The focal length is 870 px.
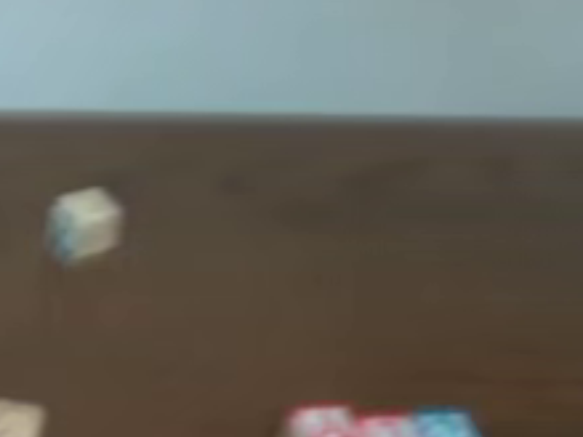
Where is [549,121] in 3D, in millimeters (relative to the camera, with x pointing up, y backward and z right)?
(89, -852, 234)

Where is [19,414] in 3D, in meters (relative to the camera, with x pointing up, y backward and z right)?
(-0.089, -0.378, -0.124)

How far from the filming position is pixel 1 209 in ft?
1.81

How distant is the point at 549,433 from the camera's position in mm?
498

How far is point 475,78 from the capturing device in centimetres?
83.6

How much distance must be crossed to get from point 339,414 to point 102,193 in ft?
0.82

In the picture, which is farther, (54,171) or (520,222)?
(520,222)

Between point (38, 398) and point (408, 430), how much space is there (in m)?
0.18

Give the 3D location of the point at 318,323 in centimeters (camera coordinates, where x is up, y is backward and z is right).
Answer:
(-6.4, -53.0, 1.4)

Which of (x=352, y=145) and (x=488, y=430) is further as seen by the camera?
(x=352, y=145)

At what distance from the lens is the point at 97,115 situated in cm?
68.2

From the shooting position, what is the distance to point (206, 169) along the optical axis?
0.65 metres

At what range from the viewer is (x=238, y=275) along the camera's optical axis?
1.801 feet

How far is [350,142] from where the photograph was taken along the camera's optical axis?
73.0cm

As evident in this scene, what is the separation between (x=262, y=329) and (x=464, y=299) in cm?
14.8

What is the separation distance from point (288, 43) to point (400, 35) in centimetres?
10.3

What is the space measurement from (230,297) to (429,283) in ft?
0.46

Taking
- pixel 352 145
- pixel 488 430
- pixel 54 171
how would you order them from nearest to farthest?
pixel 488 430
pixel 54 171
pixel 352 145

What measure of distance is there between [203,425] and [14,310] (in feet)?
0.42

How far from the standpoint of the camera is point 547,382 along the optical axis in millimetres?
535

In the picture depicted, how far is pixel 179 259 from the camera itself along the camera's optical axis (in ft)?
1.81

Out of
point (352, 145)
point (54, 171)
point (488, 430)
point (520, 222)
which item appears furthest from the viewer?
point (352, 145)
